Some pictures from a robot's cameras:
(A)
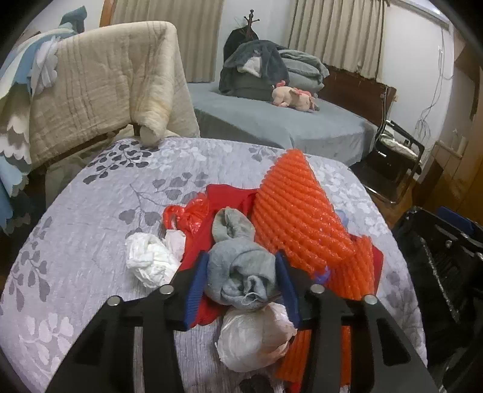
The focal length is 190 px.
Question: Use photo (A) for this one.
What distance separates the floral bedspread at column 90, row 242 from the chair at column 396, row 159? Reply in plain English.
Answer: Roughly 66.6 inches.

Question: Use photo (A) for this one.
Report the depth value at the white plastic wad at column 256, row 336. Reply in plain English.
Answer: The white plastic wad at column 256, row 336 sits about 3.9 inches away.

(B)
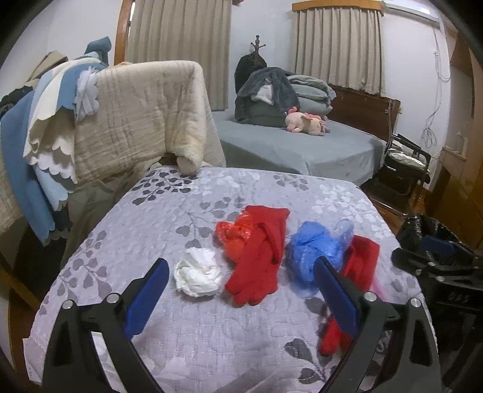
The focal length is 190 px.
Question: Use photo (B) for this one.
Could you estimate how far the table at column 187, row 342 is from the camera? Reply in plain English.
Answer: That's 5.6 inches.

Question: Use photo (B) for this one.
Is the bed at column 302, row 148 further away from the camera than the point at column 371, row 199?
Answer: no

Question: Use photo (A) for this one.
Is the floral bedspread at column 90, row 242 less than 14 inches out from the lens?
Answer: yes

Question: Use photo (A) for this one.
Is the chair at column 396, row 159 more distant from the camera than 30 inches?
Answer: yes

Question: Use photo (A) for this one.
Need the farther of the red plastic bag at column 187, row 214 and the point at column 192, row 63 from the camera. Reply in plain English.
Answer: The point at column 192, row 63 lies farther out.

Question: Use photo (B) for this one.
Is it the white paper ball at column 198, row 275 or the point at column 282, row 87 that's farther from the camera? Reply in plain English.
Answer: My answer is the point at column 282, row 87.

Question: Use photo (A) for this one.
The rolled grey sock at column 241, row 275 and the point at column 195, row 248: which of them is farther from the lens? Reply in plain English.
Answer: Farther: the point at column 195, row 248

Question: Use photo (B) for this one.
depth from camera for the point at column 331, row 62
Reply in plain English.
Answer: 69.5 inches.

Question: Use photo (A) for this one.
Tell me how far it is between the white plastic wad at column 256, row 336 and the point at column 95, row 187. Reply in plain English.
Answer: The distance is about 11.6 inches.

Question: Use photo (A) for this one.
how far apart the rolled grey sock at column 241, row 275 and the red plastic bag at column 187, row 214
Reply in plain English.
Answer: Straight line: 3.4 inches.

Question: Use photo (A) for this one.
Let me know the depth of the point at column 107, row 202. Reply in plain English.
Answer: Approximately 8.2 inches.

